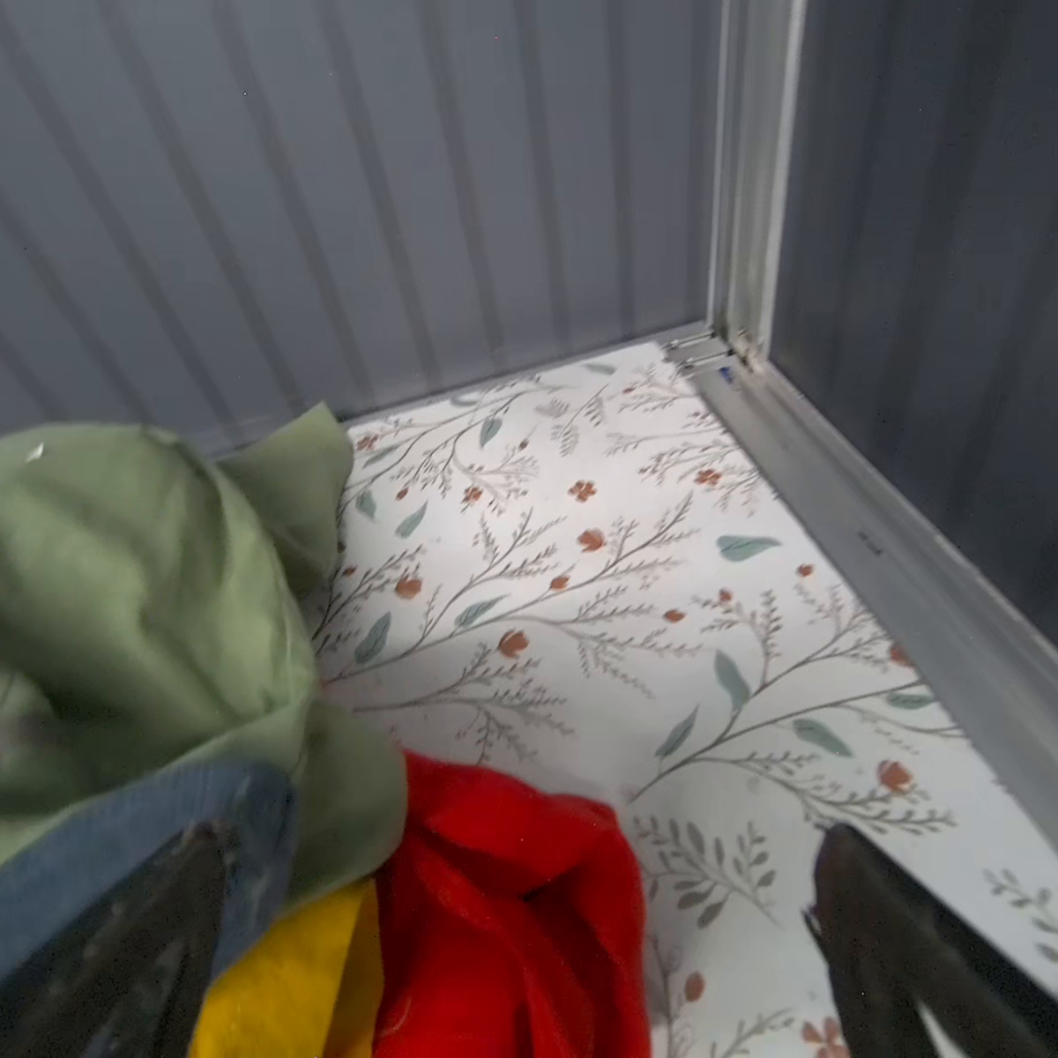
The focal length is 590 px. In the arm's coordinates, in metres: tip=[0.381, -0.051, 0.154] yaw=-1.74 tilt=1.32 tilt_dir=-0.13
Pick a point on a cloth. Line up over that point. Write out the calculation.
Cloth: pixel (513, 905)
Going straight down, the gripper lands at: (573, 1008)
Offset right in the image: about -0.016 m
Offset up in the image: about 0.024 m
Image right, in the arm's axes = (cos(yaw), sin(yaw)) = (cos(-1.74), sin(-1.74)) = (-0.168, -0.986)
Image up, in the arm's axes = (-sin(yaw), cos(yaw)) = (0.986, -0.168)
Move = offset right * image right + offset up * image up = -0.016 * (-0.168, -0.986) + 0.024 * (0.986, -0.168) = (0.026, 0.012) m
New position = tip + move = (0.381, -0.051) + (0.026, 0.012) = (0.407, -0.039) m
Distance to move = sqrt(0.026^2 + 0.012^2) = 0.029 m
Lined up before moving (within 0.02 m)? 0.029 >= 0.02, so no
